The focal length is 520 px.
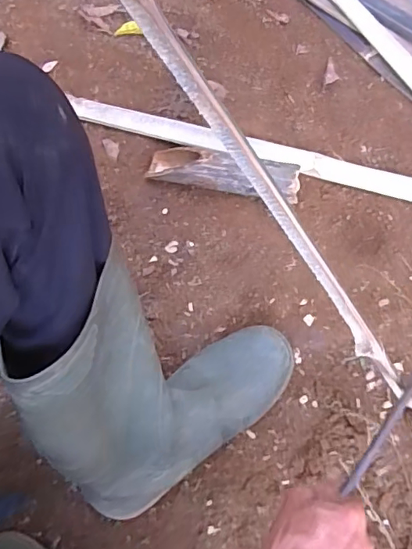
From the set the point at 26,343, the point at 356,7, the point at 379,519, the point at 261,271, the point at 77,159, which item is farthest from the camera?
the point at 356,7

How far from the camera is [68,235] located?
1.150ft

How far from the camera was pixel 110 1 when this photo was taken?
0.87 metres

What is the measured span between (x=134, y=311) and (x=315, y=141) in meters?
0.43

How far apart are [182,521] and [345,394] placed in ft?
0.73

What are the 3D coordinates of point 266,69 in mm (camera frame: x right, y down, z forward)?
(101, -340, 800)

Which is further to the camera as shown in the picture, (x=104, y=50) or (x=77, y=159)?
(x=104, y=50)

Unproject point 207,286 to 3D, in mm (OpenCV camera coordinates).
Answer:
(4, 10, 709)

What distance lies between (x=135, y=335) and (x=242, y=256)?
0.28 m

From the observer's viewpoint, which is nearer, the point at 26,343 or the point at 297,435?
the point at 26,343

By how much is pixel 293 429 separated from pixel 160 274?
0.840 feet

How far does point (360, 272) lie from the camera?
0.68 meters

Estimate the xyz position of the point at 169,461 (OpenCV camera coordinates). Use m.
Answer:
(-0.032, 0.166, 0.528)

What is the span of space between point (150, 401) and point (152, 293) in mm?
246

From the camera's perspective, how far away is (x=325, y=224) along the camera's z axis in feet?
2.30

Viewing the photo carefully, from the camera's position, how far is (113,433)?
0.47 metres

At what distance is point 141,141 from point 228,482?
469 millimetres

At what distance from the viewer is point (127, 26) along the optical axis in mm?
844

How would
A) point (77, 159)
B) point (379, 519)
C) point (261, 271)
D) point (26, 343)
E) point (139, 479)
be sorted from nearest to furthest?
point (77, 159), point (26, 343), point (139, 479), point (379, 519), point (261, 271)

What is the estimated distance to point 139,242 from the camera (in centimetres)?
74.1

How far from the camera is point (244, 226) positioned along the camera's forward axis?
2.348 ft

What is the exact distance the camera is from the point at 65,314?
0.37 metres

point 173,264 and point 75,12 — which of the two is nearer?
point 173,264
